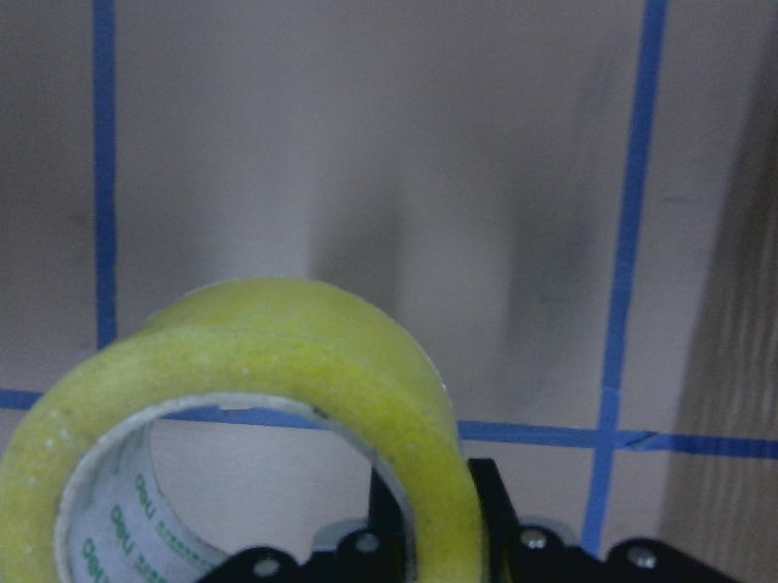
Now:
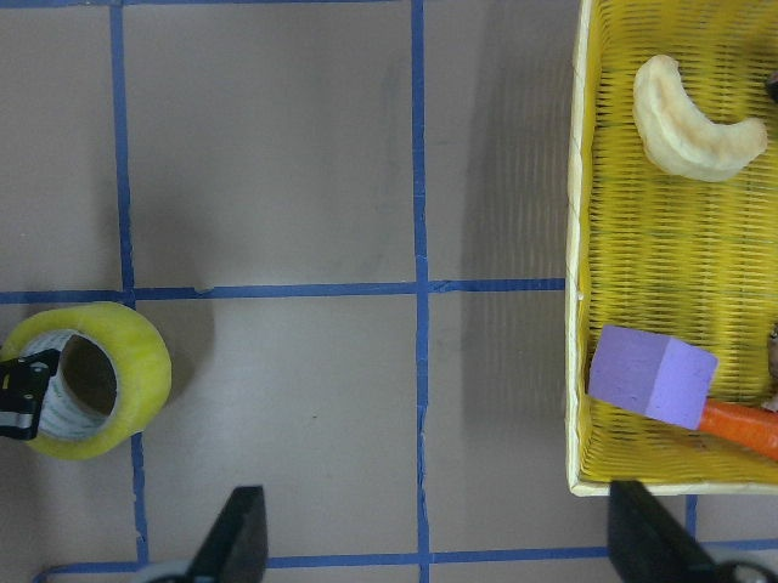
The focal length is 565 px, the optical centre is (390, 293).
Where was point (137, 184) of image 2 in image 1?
[137, 226]
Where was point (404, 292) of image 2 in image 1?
[574, 444]
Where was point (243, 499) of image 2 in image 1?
on the gripper
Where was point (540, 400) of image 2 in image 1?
out of view
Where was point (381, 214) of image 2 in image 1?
[552, 313]
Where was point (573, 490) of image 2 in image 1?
out of view
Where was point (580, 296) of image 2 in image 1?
out of view
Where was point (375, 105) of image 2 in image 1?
[566, 121]
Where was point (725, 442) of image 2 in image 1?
out of view
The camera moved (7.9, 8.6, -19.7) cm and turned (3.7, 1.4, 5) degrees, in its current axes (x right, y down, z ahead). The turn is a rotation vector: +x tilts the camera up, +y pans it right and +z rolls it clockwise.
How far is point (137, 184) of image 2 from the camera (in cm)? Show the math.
In image 1: (137, 226)
Lens distortion: small
Corrected for the turn = (137, 226) rotated by (-3.7, -1.4, -5) degrees = (118, 285)
Parallax in y = 285 − 184 = 101 px
Pixels from centre = 285 − 293 = -8 px
Depth = (focal length × move down − pixels from centre × move ahead) / parallax = (565 × 8.6 − (-8) × (-19.7)) / 101 = (4859 − 157.6) / 101 = 4701.4 / 101 = 46.5 cm
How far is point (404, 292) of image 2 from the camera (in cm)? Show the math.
In image 1: (574, 444)
Lens distortion: small
Corrected for the turn = (574, 444) rotated by (-3.7, -1.4, -5) degrees = (576, 466)
Parallax in y = 466 − 292 = 174 px
Pixels from centre = 466 − 293 = 173 px
Depth = (focal length × move down − pixels from centre × move ahead) / parallax = (565 × 8.6 − 173 × (-19.7)) / 174 = (4859 − (-3408.1)) / 174 = 8267.1 / 174 = 47.5 cm
